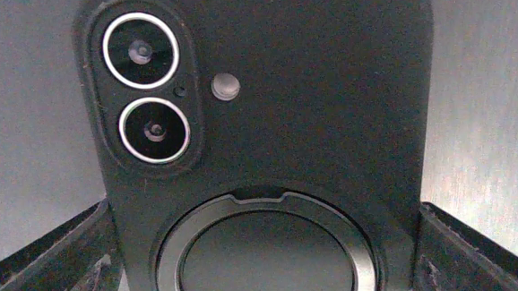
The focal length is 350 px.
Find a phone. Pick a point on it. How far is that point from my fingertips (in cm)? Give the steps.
Where the fingertips would meet: pixel (265, 219), depth ~ 9.6 cm
Phone: pixel (140, 51), depth ~ 7.6 cm
Forward = object depth - fingertip depth = 7.6 - 9.6 = -2.0 cm
Right of the fingertips ~ -2.7 cm
Down from the fingertips ~ -4.3 cm
Distance = sqrt(forward**2 + right**2 + down**2) = sqrt((-2.0)**2 + (-2.7)**2 + (-4.3)**2) = 5.5 cm
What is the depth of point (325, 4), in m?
0.07
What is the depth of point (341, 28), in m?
0.08
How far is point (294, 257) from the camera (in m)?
0.09
